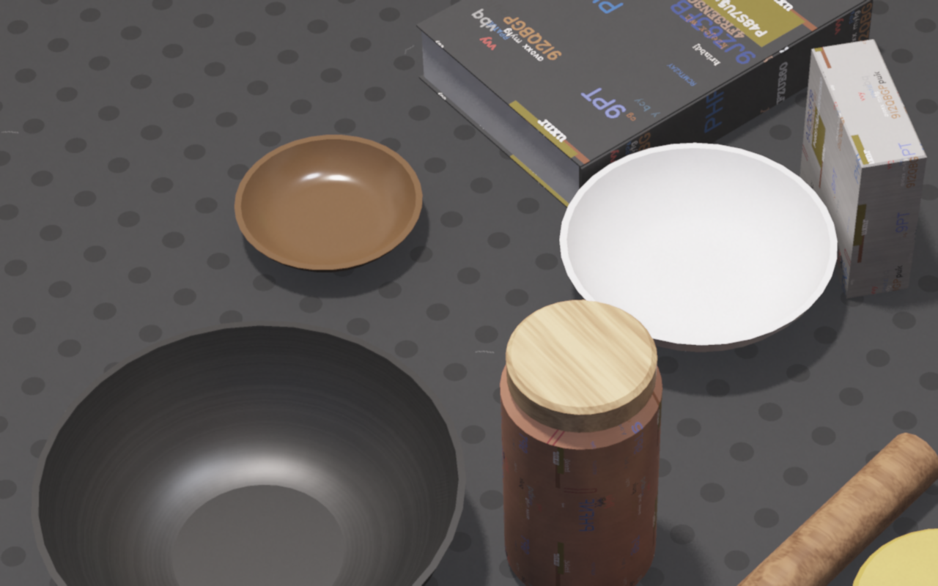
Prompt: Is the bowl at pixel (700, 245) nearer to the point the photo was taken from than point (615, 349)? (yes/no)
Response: No

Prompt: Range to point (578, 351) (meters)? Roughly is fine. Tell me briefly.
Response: Looks like 1.03 m.

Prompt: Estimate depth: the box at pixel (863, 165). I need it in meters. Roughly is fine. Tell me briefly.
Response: 1.15 m from the camera.

